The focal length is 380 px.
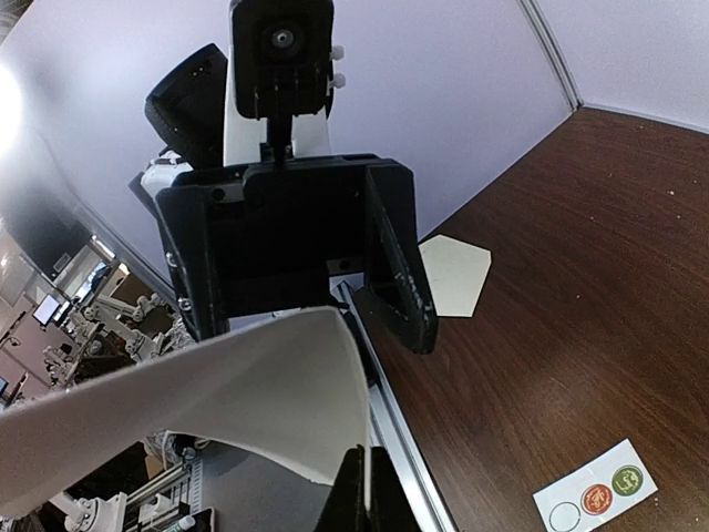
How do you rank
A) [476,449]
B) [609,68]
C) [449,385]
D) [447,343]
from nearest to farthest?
[476,449] → [449,385] → [447,343] → [609,68]

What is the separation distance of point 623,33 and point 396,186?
71.3cm

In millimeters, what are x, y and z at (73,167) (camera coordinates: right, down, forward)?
(-564, -189, 576)

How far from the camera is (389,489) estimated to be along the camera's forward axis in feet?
0.229

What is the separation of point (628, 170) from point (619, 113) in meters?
0.209

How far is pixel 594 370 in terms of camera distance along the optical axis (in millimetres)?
364

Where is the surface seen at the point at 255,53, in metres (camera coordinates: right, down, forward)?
(-0.036, -0.073, 0.113)

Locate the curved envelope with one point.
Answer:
[223,400]

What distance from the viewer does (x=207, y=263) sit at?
0.115 m

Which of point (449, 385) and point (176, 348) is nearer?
point (449, 385)

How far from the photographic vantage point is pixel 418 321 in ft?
0.377

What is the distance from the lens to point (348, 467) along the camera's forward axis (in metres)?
0.079

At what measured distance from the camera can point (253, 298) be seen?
0.170 meters

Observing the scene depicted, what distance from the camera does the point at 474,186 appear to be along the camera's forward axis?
2.673ft

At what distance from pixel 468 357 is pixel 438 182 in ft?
1.383

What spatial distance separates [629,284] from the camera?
39.9 centimetres

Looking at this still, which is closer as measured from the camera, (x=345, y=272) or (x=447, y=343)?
(x=345, y=272)

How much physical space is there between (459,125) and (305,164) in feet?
2.242
